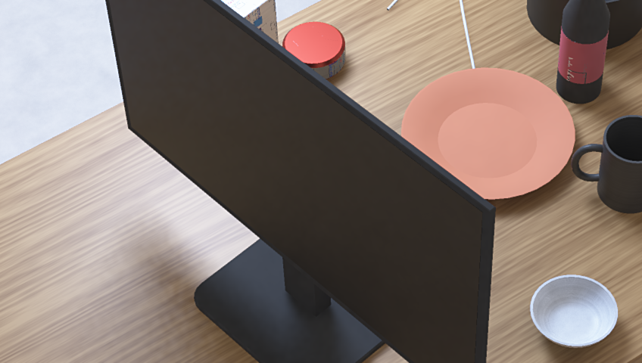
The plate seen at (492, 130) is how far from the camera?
about 2.41 m

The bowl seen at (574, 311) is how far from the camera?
about 2.22 m

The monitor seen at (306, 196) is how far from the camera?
about 2.02 m

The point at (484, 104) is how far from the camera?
about 2.43 m

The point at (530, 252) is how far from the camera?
about 2.28 m

